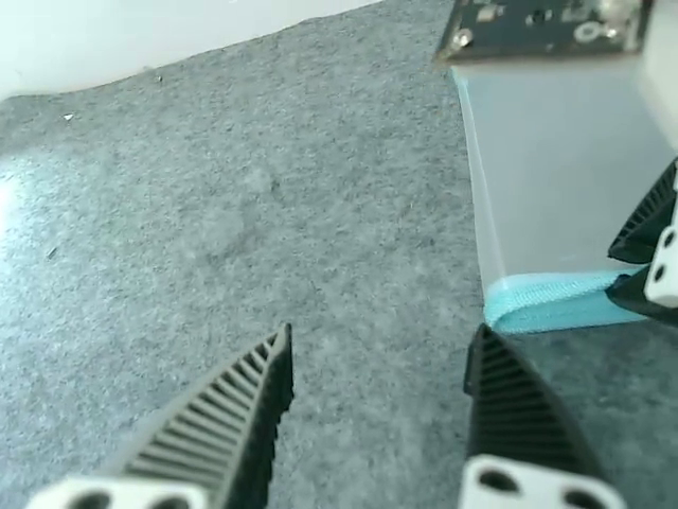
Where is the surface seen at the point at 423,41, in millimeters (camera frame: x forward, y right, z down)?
(356, 64, -159)

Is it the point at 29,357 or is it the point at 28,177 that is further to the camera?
the point at 28,177

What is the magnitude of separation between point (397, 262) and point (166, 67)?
1.102ft

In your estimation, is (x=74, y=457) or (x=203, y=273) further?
(x=203, y=273)

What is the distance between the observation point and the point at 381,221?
27.2 centimetres

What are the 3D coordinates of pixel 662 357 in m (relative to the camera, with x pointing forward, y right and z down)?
(0.189, 0.129, 0.040)

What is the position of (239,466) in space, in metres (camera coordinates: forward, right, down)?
(0.080, -0.016, 0.035)

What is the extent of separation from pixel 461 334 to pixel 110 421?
185 millimetres

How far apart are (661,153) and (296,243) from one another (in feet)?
0.640

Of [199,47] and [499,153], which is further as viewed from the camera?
[199,47]

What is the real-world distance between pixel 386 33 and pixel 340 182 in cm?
15.5

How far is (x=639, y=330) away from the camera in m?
0.198

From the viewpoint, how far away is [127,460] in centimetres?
7.9

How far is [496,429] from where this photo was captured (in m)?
0.089

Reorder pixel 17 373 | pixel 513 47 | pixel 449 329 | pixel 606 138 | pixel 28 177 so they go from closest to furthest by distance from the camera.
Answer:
pixel 513 47 < pixel 449 329 < pixel 606 138 < pixel 17 373 < pixel 28 177

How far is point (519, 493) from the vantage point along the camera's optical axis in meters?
0.072

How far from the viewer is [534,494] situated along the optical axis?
2.82 inches

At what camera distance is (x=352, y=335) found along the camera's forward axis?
0.236 metres

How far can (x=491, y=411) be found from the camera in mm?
95

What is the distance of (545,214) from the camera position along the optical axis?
23.7cm

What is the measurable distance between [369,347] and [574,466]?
154 mm

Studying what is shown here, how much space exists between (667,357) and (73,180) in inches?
16.32

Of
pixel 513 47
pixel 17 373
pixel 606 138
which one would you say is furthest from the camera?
pixel 17 373
